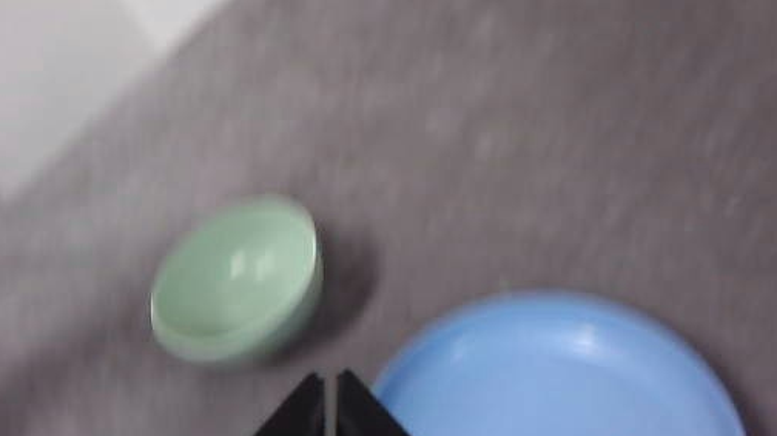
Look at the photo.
If you covered the half of the photo that does show the green bowl at pixel (238,288), which half would stay visible, left or right?

right

In a list sorted by decreasing x-coordinate, would an object exactly at the image centre come after or before the blue plate at pixel (563,407)?

after

Rotating the image by a half turn, which half holds the blue plate at pixel (563,407), left or right?

left

